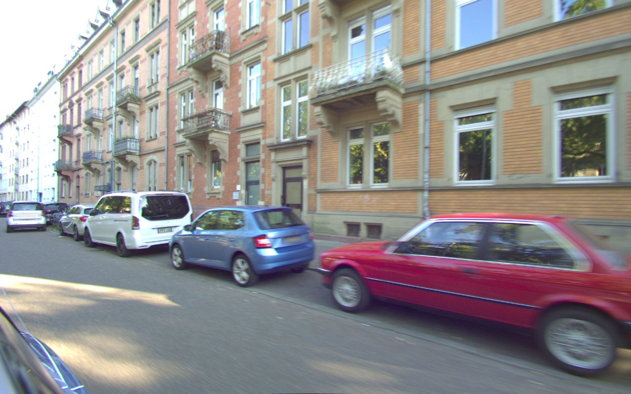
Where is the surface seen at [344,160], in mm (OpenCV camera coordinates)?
(1178, -1176, 11280)

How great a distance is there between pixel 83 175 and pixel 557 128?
123ft

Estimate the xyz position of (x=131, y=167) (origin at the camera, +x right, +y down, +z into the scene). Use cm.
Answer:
(-1335, -204, 2446)

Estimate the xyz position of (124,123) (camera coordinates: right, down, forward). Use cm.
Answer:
(-1447, -544, 2550)

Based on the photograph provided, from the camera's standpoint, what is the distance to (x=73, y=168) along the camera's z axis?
34923 mm

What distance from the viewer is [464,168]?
9.78 metres

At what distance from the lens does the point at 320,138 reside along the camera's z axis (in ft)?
38.9

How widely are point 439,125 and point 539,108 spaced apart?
232 centimetres

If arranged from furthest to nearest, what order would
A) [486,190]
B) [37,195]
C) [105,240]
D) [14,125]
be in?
1. [14,125]
2. [37,195]
3. [105,240]
4. [486,190]

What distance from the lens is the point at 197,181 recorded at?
17.9 metres

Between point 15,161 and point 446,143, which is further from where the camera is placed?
point 15,161

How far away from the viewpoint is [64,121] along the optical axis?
126 ft

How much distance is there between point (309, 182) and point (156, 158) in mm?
13676

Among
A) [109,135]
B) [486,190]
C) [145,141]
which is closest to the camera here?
[486,190]

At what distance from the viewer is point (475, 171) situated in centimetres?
1173

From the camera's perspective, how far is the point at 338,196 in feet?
37.0

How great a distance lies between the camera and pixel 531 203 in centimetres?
767

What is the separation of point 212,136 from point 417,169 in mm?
9948

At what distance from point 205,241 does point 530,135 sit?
25.4 ft

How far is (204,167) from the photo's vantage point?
17.3 meters

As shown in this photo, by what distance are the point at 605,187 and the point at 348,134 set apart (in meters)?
6.91

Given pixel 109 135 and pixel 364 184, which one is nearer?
pixel 364 184

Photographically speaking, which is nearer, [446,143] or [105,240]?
[446,143]
